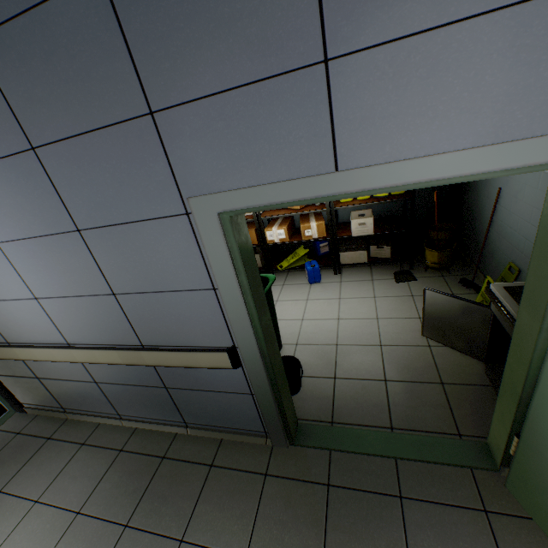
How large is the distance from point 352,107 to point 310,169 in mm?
283

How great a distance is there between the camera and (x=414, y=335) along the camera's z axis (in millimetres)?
3211

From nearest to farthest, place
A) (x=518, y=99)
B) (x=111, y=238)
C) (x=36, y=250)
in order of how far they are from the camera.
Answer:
(x=518, y=99), (x=111, y=238), (x=36, y=250)

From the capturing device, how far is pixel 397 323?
3.45 meters

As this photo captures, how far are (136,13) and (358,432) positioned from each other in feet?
9.80

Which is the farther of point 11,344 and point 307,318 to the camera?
point 307,318

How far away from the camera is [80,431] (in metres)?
2.98

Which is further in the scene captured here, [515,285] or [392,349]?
[392,349]

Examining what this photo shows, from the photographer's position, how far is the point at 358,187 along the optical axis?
1213 millimetres

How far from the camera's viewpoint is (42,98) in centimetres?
138

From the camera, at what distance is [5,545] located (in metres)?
2.16

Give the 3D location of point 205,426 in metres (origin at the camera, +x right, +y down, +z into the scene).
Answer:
(-0.65, 1.44, 2.58)

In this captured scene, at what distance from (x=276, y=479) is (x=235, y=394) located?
2.42 feet

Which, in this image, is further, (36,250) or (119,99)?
(36,250)

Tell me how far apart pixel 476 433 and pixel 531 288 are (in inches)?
56.8

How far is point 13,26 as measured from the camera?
125cm

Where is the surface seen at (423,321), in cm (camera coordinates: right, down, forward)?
(161, 51, 295)

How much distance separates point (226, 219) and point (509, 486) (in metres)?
2.48

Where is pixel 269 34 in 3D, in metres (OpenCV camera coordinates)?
(-0.02, -0.91, 1.04)

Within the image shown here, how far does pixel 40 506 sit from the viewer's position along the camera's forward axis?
237cm

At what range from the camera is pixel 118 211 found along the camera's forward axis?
5.28ft

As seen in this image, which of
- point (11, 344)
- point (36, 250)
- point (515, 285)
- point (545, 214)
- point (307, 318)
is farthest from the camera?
point (307, 318)

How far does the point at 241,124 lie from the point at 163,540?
2.78 metres
